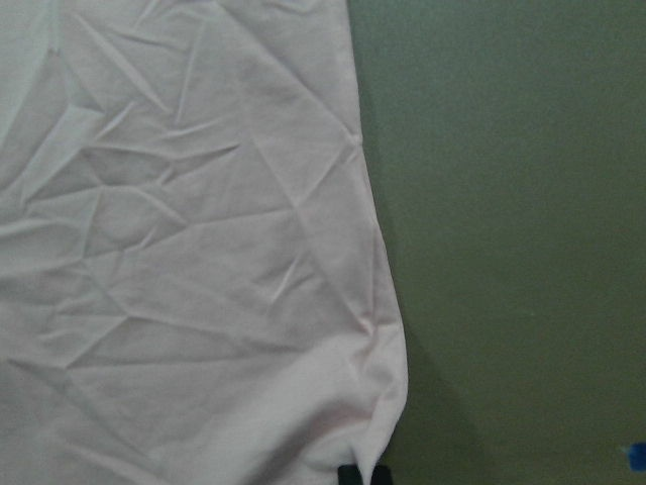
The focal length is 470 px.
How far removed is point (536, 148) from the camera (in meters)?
0.173

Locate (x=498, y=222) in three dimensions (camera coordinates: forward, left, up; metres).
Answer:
(0.173, -0.064, 0.007)

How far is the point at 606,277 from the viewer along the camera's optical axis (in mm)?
170

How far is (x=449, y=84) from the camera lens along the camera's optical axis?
175 millimetres

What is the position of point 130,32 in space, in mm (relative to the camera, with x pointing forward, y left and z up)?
(182, 75, 81)

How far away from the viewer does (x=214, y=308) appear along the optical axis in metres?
0.177

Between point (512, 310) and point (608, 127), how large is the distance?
0.076 metres

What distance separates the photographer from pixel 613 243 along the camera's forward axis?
17.0 cm

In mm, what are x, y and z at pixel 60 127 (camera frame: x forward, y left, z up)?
(182, 103, 44)

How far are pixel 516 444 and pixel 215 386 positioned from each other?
11.3 centimetres

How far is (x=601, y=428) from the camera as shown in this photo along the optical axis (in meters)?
0.168

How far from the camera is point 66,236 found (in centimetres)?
18.1

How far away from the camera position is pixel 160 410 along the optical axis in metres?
0.177

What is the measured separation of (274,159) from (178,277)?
2.28 inches

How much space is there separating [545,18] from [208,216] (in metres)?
0.147

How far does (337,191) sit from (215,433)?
0.102 m

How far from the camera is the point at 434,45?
0.577ft
